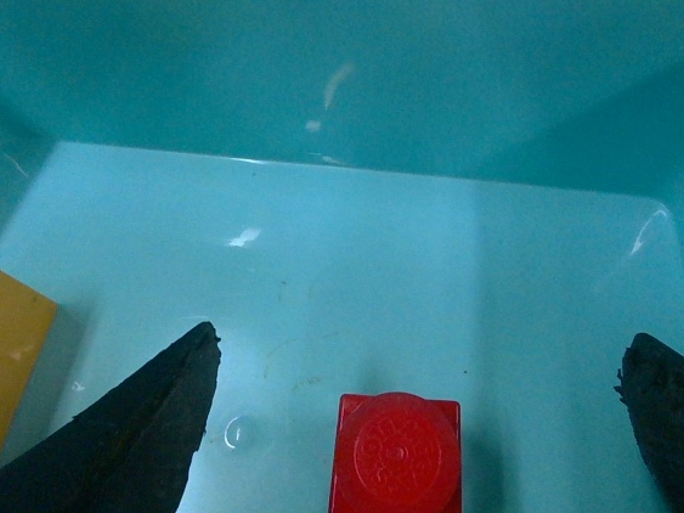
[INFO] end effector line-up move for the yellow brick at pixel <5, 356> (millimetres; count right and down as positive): (-126, 40)
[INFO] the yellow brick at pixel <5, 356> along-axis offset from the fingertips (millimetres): 35
